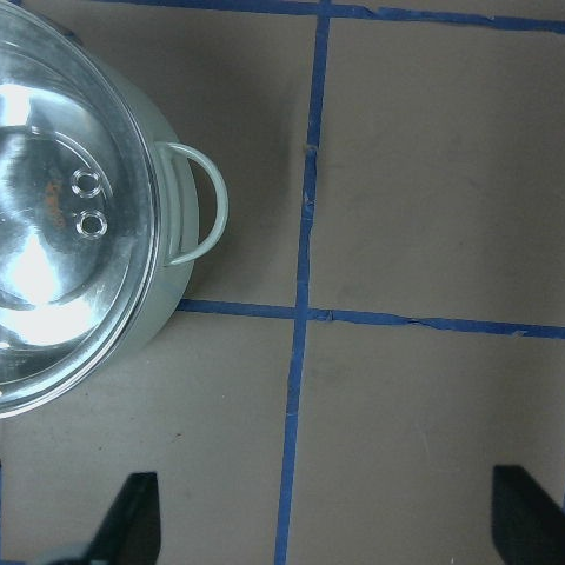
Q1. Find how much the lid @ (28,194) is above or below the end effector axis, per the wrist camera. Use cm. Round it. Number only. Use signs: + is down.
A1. -9

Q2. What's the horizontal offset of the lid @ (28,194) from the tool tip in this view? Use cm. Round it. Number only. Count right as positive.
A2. -18

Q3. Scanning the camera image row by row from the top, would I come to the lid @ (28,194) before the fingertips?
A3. yes

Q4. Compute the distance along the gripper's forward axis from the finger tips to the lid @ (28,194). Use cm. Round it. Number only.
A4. 22

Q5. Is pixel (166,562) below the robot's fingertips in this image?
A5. yes

